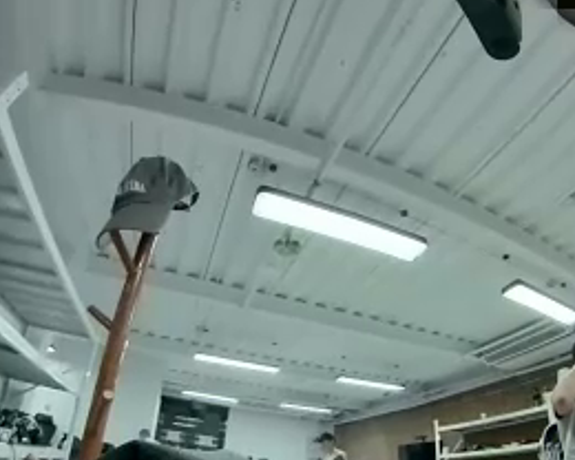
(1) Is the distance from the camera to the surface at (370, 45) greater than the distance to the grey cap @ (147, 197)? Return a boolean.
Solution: true
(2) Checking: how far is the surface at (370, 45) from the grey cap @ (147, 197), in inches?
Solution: 59.5 inches
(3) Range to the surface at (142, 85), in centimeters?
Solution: 180.3 centimeters
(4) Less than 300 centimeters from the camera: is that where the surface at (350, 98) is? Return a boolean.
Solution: true
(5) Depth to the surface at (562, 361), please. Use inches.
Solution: 143.4 inches
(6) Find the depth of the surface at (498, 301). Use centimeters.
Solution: 332.5 centimeters
